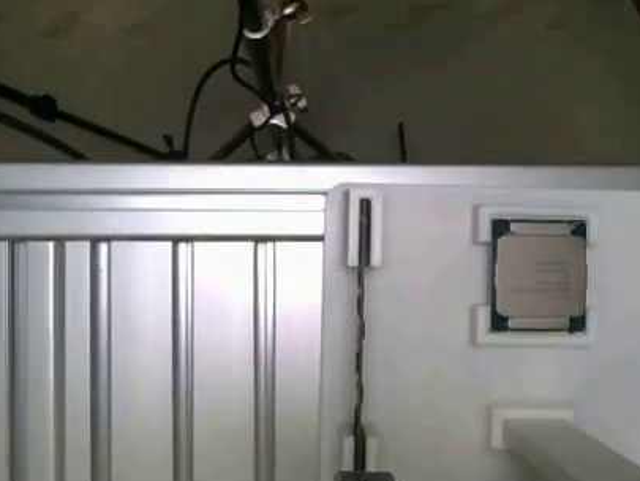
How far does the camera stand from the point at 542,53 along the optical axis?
1.18 m

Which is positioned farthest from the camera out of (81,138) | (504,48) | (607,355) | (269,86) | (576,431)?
(504,48)

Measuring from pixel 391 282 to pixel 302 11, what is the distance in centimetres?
28.1

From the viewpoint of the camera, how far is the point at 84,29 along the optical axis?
3.779 feet

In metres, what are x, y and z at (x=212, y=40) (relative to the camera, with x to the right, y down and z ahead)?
(-0.199, -0.369, 1.157)

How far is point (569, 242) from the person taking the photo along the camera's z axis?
285 mm

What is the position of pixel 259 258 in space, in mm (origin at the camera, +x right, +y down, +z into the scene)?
(-29, 9, 303)

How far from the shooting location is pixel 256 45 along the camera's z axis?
503 mm

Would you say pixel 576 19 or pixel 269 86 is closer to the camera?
pixel 269 86

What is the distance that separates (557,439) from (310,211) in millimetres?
150

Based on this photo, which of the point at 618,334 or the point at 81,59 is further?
the point at 81,59

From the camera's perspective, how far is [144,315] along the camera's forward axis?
0.30 meters

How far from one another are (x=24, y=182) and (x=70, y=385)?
0.10 m

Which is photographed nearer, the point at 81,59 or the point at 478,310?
the point at 478,310

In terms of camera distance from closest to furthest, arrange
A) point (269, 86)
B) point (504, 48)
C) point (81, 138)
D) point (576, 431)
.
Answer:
point (576, 431), point (269, 86), point (81, 138), point (504, 48)

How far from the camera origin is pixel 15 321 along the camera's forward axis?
298mm

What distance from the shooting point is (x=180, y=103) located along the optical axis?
3.759 ft

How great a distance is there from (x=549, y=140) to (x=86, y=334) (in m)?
1.05

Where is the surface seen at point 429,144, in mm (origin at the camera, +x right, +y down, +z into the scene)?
(201, -176, 1154)

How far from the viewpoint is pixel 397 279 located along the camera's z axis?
0.969 feet

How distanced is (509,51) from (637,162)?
31.9 cm

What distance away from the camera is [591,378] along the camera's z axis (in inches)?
11.61
